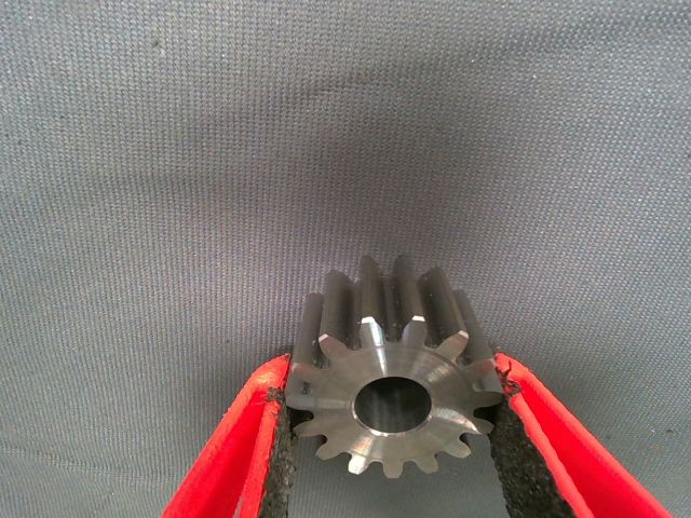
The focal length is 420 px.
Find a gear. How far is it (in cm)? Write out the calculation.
Position in the image: (358, 372)
Endpoints: (295, 346), (500, 390)
Apparent size = sqrt((500 - 295)^2 + (390 - 346)^2) = 210 px
True size: about 4.0 cm
Depth = focal length * true size / apparent size = 420 * 4.0 / 210 = 8.0 cm
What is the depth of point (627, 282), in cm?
9.5
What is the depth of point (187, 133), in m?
0.081
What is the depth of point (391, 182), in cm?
8.5
